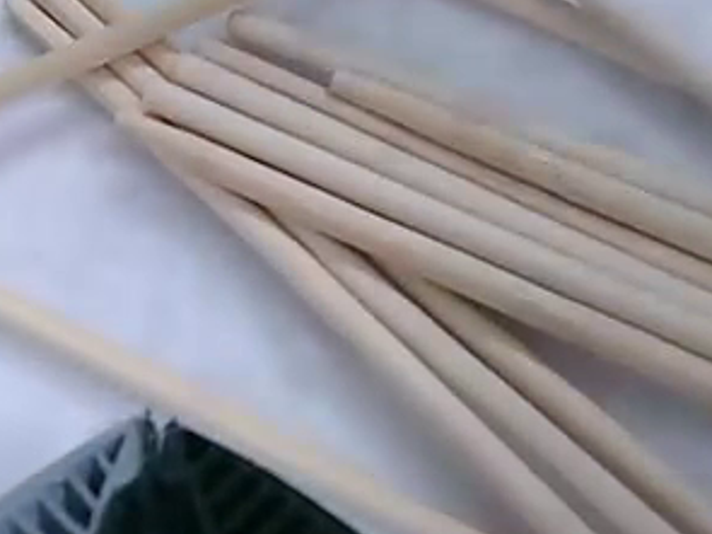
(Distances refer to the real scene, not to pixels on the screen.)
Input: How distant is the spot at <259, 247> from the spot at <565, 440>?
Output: About 5 cm apart.
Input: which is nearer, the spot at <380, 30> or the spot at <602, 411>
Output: The spot at <602, 411> is nearer the lens.
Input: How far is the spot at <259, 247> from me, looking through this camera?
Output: I'd estimate 17 cm.
